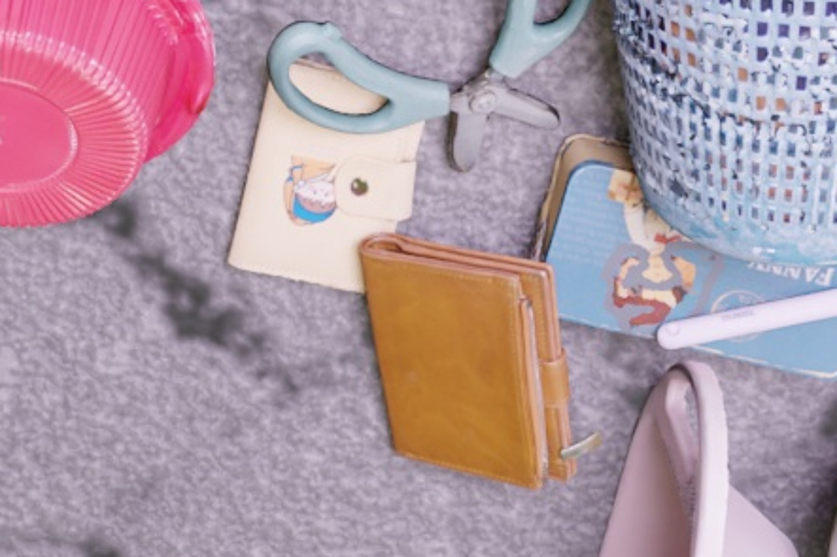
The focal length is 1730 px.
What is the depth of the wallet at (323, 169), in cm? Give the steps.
Edge pixels: (332, 68), (283, 279)
True span ≈ 11.2 cm
Span in the image = √((332 − 283)² + (279 − 68)²) = 217 px
Depth = focal length × true span / span in the image = 1730 × 11.2 / 217 = 89.3 cm
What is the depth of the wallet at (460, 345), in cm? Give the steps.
Edge pixels: (479, 251), (479, 477)
True span ≈ 11.5 cm
Span in the image = 477 − 251 = 226 px
Depth = focal length × true span / span in the image = 1730 × 11.5 / 226 = 88.0 cm
